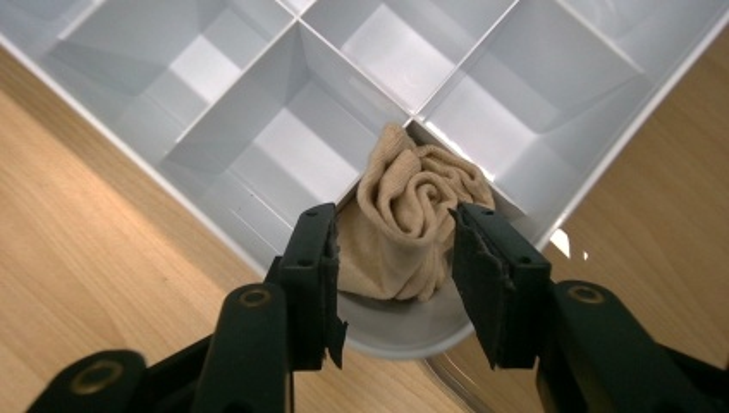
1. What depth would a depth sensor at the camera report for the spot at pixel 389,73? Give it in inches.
Approximately 8.0 inches
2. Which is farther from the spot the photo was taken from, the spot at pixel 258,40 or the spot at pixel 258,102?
The spot at pixel 258,40
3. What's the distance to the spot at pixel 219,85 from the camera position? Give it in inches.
Approximately 7.9 inches
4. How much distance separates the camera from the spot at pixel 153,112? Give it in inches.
Approximately 7.7 inches
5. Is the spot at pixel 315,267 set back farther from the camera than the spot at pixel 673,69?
Nope
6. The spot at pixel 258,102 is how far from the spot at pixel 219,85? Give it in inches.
Approximately 1.8 inches
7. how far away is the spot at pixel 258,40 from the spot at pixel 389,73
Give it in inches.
Approximately 2.9 inches
